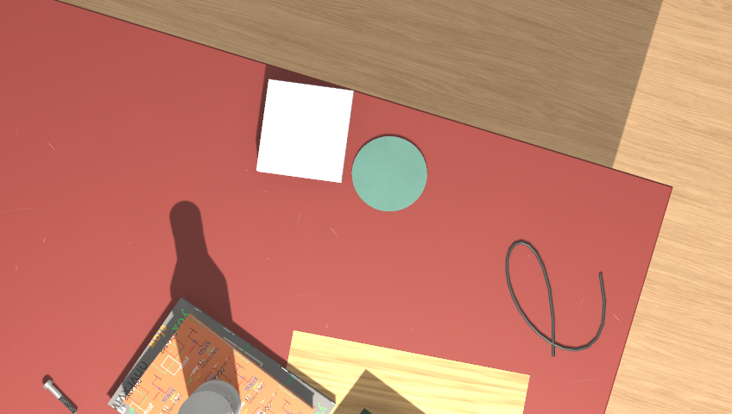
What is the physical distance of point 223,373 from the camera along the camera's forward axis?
5.841 ft

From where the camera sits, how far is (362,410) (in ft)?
5.97

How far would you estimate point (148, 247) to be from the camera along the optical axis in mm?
1825

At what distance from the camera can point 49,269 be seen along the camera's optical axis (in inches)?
71.81

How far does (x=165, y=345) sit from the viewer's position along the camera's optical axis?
1.78 m

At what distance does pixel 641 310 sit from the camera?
273.2 cm

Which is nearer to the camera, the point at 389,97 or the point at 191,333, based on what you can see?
the point at 191,333

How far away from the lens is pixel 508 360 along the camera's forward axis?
182.5 centimetres

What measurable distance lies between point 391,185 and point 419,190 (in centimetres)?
3.5

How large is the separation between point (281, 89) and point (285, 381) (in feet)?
1.15

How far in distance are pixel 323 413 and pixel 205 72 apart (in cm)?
43.7

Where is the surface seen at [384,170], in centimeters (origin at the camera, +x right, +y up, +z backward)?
(2.3, 4.5, -182.3)

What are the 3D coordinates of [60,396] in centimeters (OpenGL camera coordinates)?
(-36.8, -22.9, -181.3)

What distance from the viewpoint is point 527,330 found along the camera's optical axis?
182.6 centimetres

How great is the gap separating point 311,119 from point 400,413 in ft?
1.23

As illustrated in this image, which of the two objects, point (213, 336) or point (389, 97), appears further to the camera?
point (389, 97)
